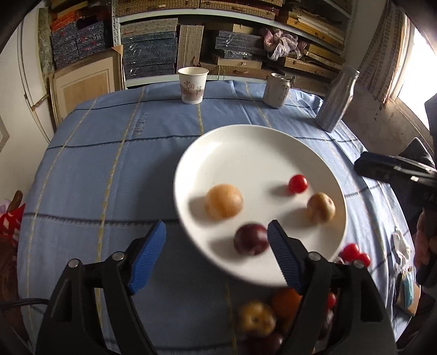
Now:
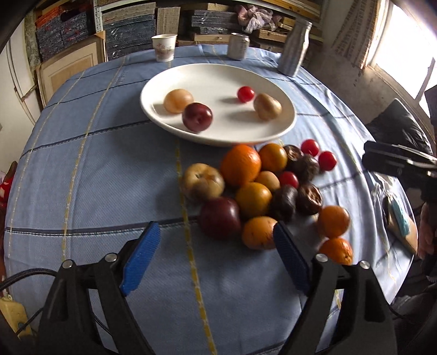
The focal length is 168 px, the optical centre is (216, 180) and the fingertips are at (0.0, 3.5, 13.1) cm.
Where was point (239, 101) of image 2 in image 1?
[289, 192]
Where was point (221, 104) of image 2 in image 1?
[270, 199]
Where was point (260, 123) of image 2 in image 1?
[310, 228]
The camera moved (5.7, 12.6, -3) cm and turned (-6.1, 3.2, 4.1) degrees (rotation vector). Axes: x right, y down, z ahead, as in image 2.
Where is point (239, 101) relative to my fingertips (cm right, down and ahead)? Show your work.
Match in image 1: (289, 192)
Lens distortion: too large to triangulate
Depth by eye ≈ 27.8 cm
Right of the camera ≈ 4.3 cm
Down from the camera ≈ -14.3 cm
Offset = (right, down, depth) − fingertips = (4.3, -14.3, 27.8) − (0.0, 3.5, 13.1) = (4.3, -17.8, 14.7) cm
Between the fingers? no
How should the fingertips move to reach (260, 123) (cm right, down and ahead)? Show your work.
Match in image 1: (310, 228)
Lens distortion: too large to triangulate
Depth by eye ≈ 25.0 cm
Right of the camera ≈ 7.0 cm
Down from the camera ≈ -9.0 cm
Offset = (right, down, depth) − fingertips = (7.0, -9.0, 25.0) − (0.0, 3.5, 13.1) = (7.0, -12.5, 11.9) cm
Between the fingers? no
